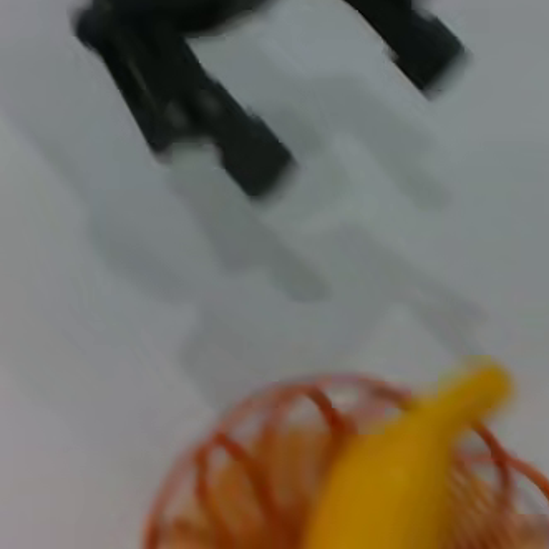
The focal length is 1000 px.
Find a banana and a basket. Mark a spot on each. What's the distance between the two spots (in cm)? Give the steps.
Banana: at (390, 486), depth ~ 26.4 cm
Basket: at (211, 486), depth ~ 28.5 cm
Offset in the image plane ~ 4.8 cm
Depth offset = 28.5 - 26.4 = 2.1 cm
Straight-line distance = sqrt(offset in the image plane**2 + depth offset**2) = sqrt(4.8**2 + 2.1**2) = 5.2 cm
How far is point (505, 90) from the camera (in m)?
0.427
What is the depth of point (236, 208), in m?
0.380
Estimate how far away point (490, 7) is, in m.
0.458
